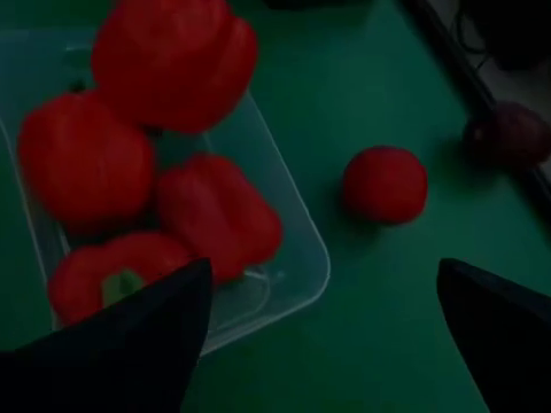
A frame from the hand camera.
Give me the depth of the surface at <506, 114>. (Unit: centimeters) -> 36.0 cm
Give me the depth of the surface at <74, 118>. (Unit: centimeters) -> 20.2 cm
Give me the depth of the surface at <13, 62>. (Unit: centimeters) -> 21.1 cm
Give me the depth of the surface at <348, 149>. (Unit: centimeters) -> 35.4 cm
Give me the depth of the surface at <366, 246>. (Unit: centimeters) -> 31.6 cm
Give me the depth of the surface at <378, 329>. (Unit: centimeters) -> 28.7 cm
